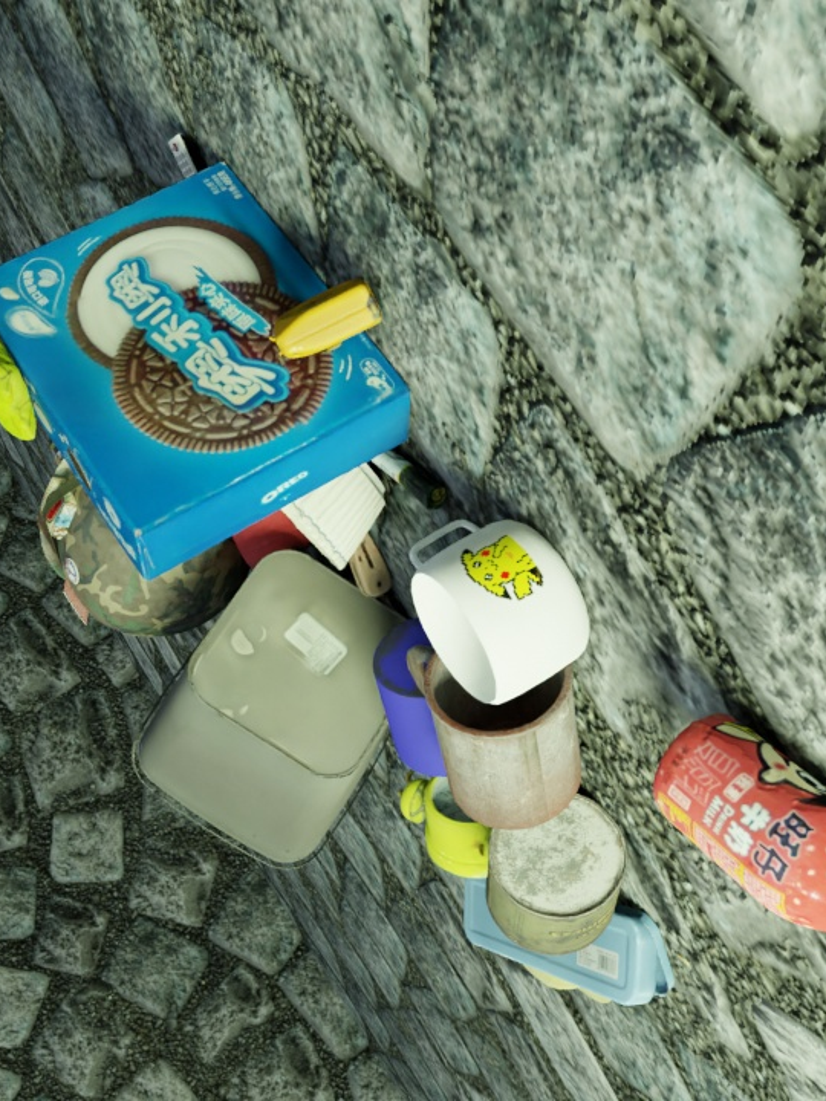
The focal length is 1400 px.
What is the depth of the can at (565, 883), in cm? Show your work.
Endpoints: (576, 793), (576, 951)
Real size ≈ 10.6 cm
Size in the image = 951 - 793 = 158 px
Depth = focal length × real size / size in the image = 1400 × 10.6 / 158 = 93.9 cm
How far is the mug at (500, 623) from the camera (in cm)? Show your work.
Endpoints: (447, 524), (544, 682)
Real size ≈ 10.8 cm
Size in the image = √((544 - 447)² + (682 - 524)²) = 185 px
Depth = focal length × real size / size in the image = 1400 × 10.8 / 185 = 81.7 cm
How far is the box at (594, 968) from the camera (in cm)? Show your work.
Endpoints: (463, 925), (671, 964)
Real size ≈ 15.7 cm
Size in the image = √((671 - 463)² + (964 - 925)²) = 212 px
Depth = focal length × real size / size in the image = 1400 × 15.7 / 212 = 103.7 cm
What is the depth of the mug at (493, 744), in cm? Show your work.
Endpoints: (408, 653), (566, 807)
Real size ≈ 13.9 cm
Size in the image = √((566 - 408)² + (807 - 653)²) = 221 px
Depth = focal length × real size / size in the image = 1400 × 13.9 / 221 = 88.1 cm
